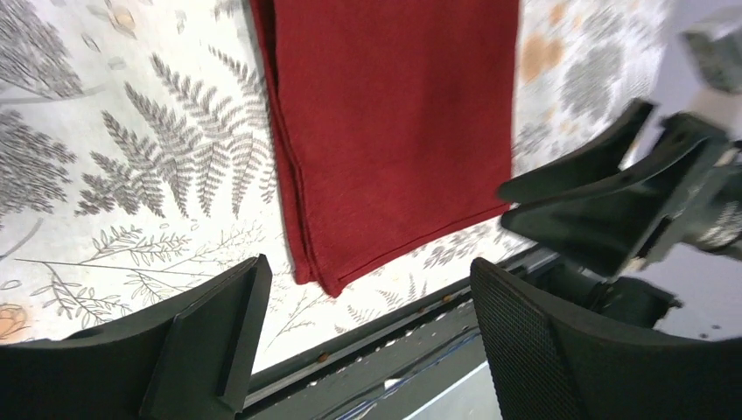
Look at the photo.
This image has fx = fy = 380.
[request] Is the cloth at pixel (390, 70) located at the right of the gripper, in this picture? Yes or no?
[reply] yes
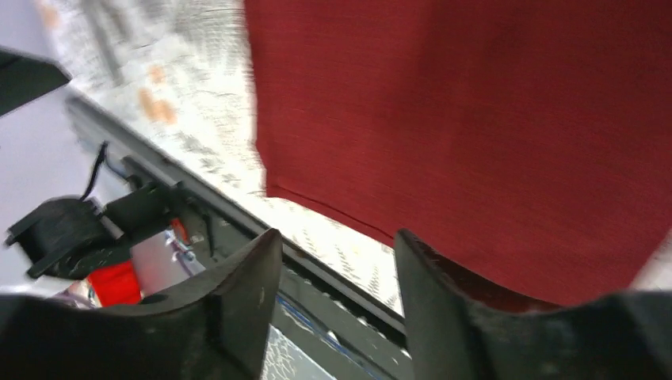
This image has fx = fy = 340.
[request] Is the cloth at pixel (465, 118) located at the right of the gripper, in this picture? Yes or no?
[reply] yes
